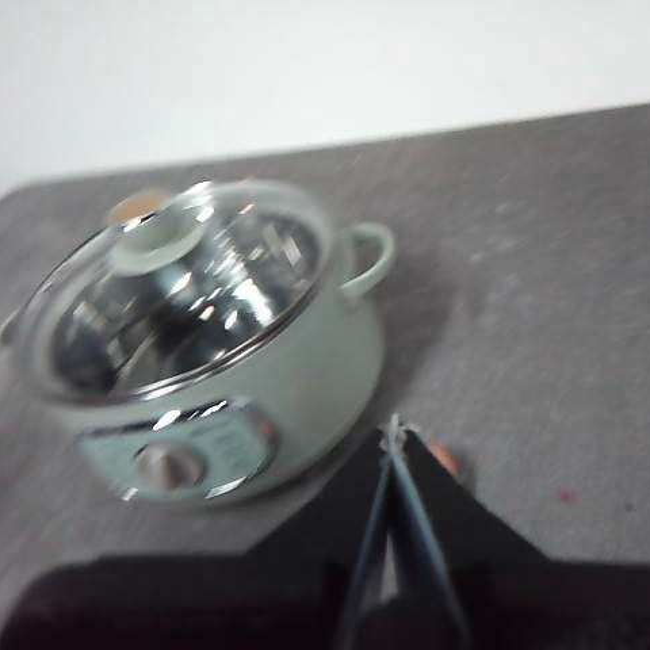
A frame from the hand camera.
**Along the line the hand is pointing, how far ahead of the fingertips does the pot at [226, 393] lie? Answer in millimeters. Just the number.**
203

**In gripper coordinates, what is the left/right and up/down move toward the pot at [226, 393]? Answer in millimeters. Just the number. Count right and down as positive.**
-100, 95

